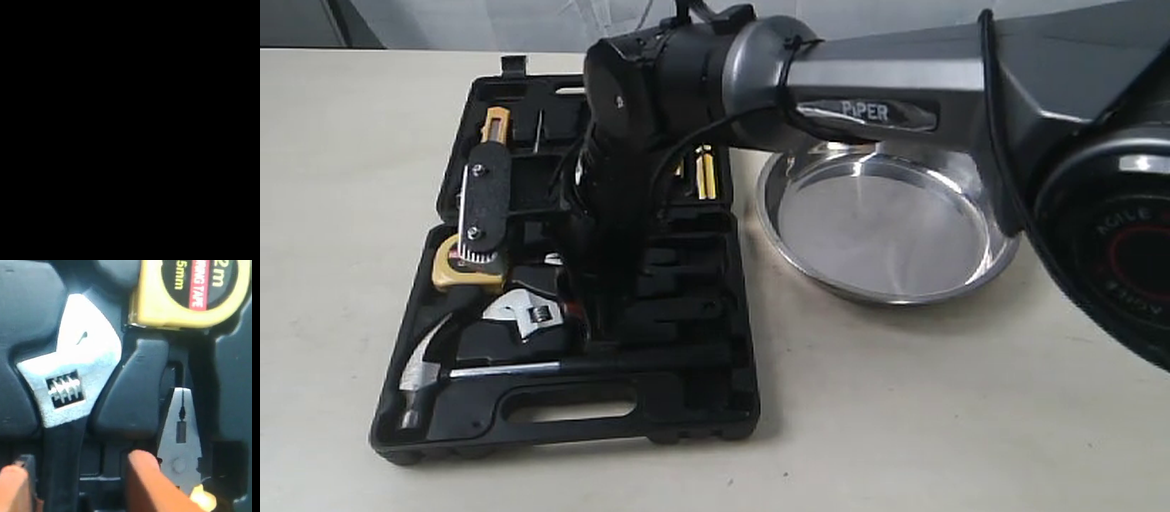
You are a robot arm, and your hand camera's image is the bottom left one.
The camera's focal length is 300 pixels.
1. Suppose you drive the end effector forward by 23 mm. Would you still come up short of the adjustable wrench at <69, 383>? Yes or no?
yes
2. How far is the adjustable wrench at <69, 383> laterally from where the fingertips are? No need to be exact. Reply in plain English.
Just about 6 mm to the left.
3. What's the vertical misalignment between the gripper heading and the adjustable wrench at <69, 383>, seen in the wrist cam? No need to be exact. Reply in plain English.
Move 27 mm up.
